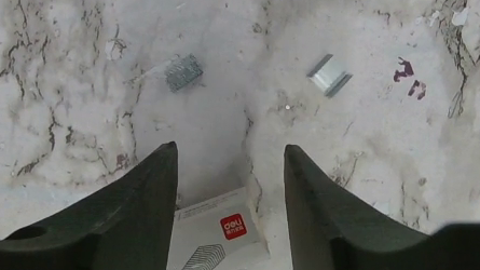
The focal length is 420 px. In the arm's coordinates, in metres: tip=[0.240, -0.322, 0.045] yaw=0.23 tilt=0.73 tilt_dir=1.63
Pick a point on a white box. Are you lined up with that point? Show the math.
White box: at (218, 241)
Where the gripper would land if lowered straight down: (223, 135)
Gap right in the picture ≈ -0.004 m
Gap up in the picture ≈ -0.036 m
Picture right, in the arm's axes = (cos(yaw), sin(yaw)) = (cos(0.23), sin(0.23)) = (0.974, 0.228)
Picture up, in the arm's axes = (-sin(yaw), cos(yaw)) = (-0.228, 0.974)
Move = gap right × picture right + gap up × picture up = -0.004 × (0.974, 0.228) + (-0.036) × (-0.228, 0.974) = (0.004, -0.036) m
New position = tip + move = (0.240, -0.322) + (0.004, -0.036) = (0.244, -0.358) m
Distance to move = √(0.004² + (-0.036)²) = 0.036 m
Lined up (within 0.02 m)? 0.036 ≥ 0.02, so no
